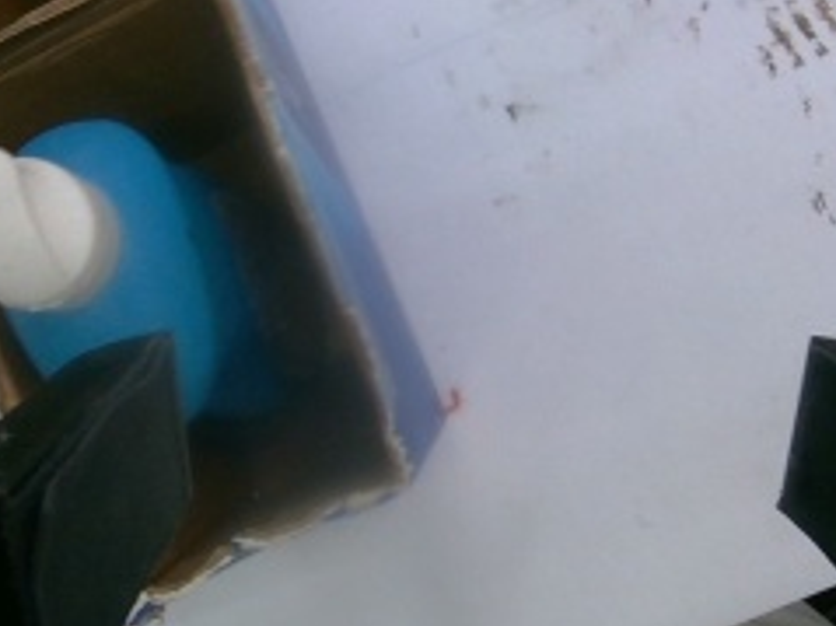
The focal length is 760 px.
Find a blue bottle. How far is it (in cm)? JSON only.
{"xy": [145, 257], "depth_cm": 18.4}
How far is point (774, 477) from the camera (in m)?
0.344
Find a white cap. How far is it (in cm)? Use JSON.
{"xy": [29, 229], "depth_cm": 15.9}
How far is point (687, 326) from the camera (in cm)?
34.5
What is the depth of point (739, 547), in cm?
34.5
